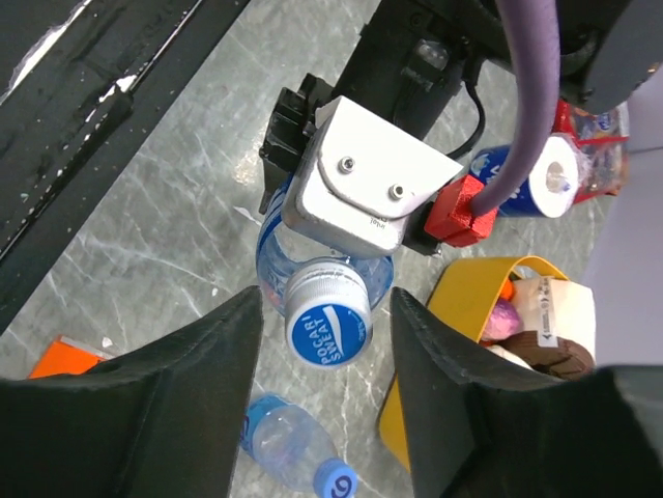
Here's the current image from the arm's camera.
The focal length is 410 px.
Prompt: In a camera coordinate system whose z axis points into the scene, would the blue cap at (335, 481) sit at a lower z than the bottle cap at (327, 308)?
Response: no

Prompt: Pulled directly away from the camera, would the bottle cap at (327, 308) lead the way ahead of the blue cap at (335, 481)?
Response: no

